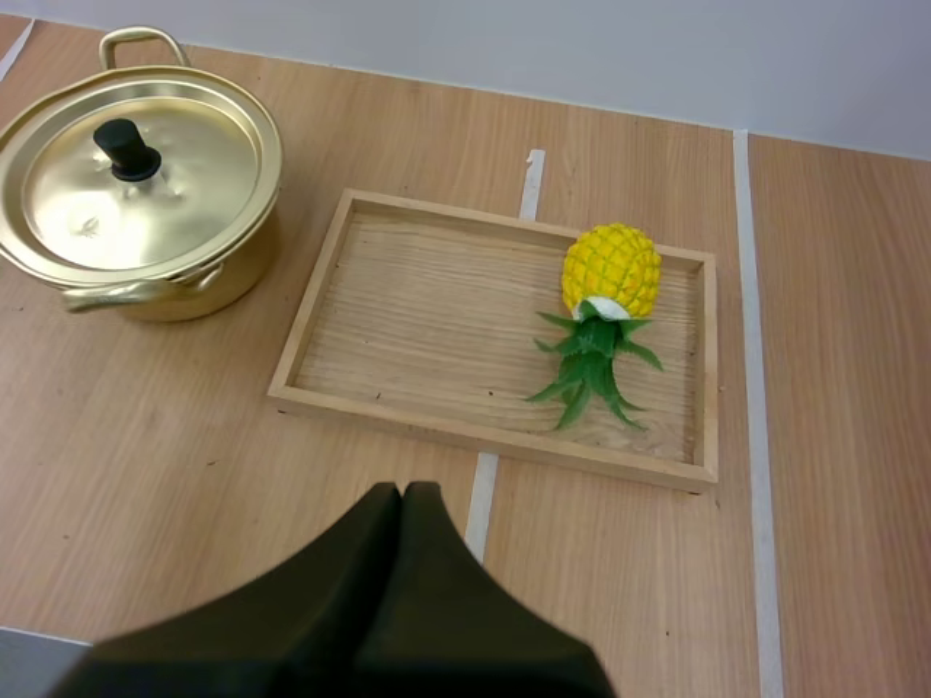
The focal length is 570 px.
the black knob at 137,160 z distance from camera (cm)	32
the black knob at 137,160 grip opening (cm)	2
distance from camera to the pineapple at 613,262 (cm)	32
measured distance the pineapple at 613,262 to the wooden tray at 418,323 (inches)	5
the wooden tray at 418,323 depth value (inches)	14
